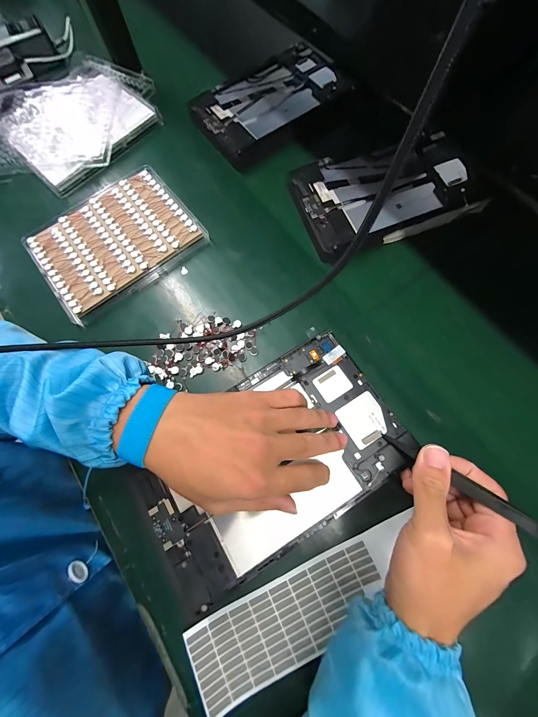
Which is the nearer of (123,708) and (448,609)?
(448,609)

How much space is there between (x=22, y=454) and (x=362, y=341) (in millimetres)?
372

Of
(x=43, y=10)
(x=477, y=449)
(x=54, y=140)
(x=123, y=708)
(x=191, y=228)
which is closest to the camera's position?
(x=123, y=708)

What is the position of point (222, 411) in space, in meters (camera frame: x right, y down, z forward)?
(-0.033, 0.037, 0.199)

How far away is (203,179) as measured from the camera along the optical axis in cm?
45.2

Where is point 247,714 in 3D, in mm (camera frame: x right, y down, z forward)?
(-19, 312, 246)

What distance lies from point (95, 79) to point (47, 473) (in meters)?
0.624

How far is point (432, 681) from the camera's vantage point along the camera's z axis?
164 millimetres

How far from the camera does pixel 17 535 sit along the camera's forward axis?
224 mm

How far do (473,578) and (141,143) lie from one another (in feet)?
2.200

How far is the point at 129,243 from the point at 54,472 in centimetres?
29.4

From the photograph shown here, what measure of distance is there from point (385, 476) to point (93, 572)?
0.950 feet

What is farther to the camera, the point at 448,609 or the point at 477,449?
the point at 477,449

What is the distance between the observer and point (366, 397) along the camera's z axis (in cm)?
27.6

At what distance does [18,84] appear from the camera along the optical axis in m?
0.478

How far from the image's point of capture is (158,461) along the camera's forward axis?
0.609ft

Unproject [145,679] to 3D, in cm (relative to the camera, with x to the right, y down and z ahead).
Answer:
(-11.3, 29.3, 25.6)

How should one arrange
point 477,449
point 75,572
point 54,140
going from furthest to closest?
point 54,140
point 477,449
point 75,572

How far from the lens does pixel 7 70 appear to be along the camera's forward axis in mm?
479

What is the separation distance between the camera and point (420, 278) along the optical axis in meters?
0.383

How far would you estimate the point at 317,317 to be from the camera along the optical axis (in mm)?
350

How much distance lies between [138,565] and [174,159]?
0.569 metres

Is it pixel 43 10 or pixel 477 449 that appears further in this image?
pixel 43 10
